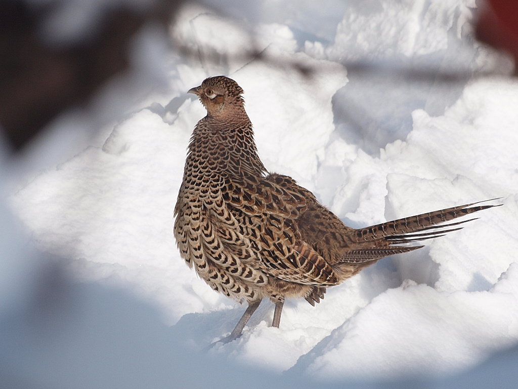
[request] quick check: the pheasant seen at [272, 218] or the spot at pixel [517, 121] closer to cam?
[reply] The pheasant seen at [272, 218]
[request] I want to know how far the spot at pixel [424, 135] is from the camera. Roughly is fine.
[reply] Approx. 117 cm
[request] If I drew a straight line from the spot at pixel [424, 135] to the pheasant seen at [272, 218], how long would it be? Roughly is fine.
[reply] Approx. 46 cm
